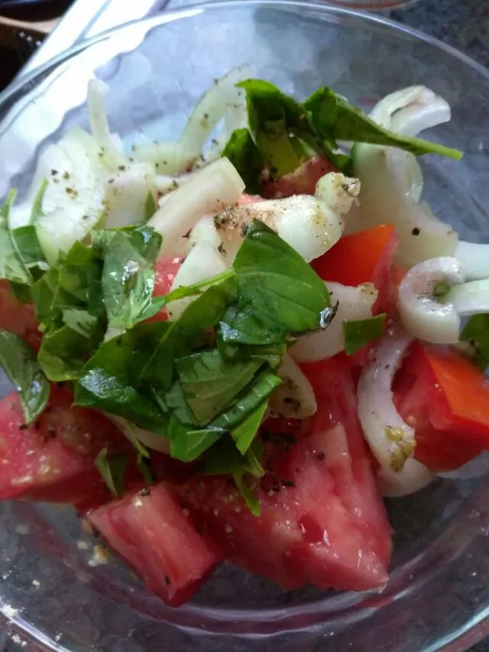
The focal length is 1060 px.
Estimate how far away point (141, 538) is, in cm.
25.8
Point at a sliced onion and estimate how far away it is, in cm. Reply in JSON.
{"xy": [402, 178], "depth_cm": 28.9}
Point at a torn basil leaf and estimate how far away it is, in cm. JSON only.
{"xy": [245, 159], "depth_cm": 29.7}
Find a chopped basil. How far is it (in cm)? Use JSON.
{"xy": [112, 471], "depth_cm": 26.7}
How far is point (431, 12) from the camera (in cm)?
37.9
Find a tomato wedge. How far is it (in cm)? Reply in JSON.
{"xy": [158, 542], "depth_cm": 25.7}
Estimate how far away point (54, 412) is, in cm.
27.2
